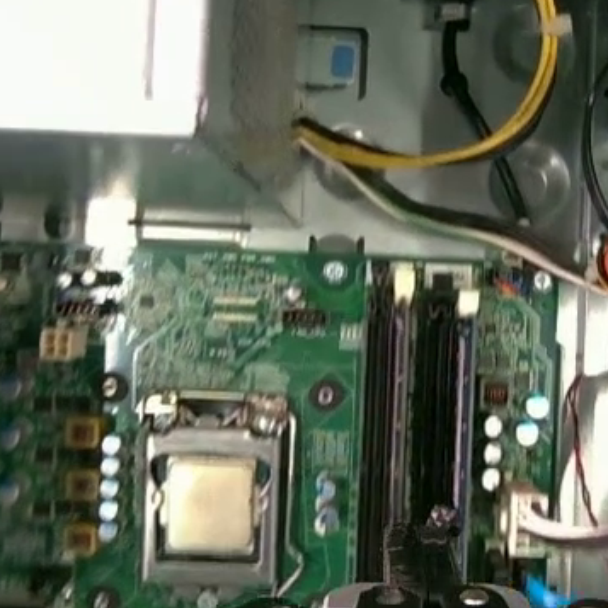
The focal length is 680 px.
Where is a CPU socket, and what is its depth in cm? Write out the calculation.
Location: (215, 472)
Endpoints: (216, 584), (219, 393)
Size in pixels = sqrt((219 - 216)^2 + (584 - 393)^2) = 191 px
Real size ≈ 6.5 cm
Distance = focal length * real size / size in pixels = 680 * 6.5 / 191 = 23.1 cm
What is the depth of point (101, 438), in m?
0.231
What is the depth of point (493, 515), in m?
0.230
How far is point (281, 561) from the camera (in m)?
0.234
